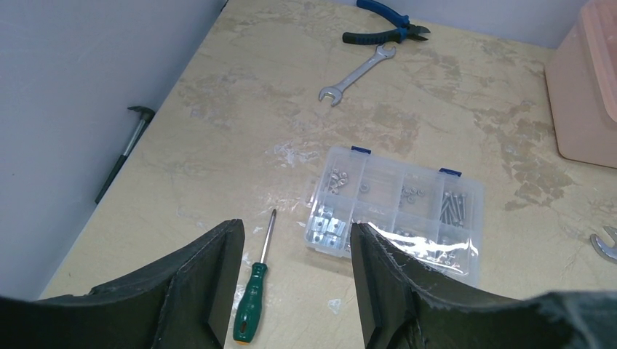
1. Which side of the green-handled screwdriver at (255,298) is the inner side, facing the wrench at (356,73), in the image, right or left? Return JSON.
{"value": "right"}
2. Suppose one were moved onto the camera's line of sight to the other, both keeping their distances. Which of the wrench at (356,73) or the green-handled screwdriver at (255,298) would do the blocking? Return JSON.
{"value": "the green-handled screwdriver"}
3. Suppose the green-handled screwdriver at (255,298) and the wrench at (356,73) swapped spots. In the image, which side of the wrench at (356,73) would the green-handled screwdriver at (255,298) then be on: left or right? Return JSON.
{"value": "right"}
4. Is it true that the green-handled screwdriver at (255,298) is closer to the camera than the wrench at (356,73)? Return JSON.
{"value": "yes"}
